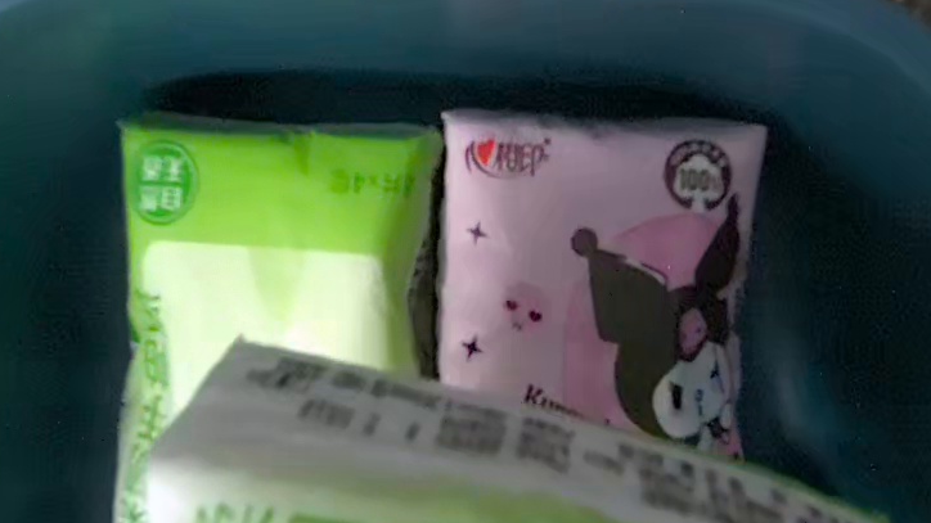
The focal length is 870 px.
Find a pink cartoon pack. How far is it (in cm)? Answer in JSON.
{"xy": [593, 216], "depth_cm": 13.5}
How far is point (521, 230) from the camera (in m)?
0.136
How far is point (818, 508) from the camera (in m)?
0.077
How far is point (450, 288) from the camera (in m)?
0.138
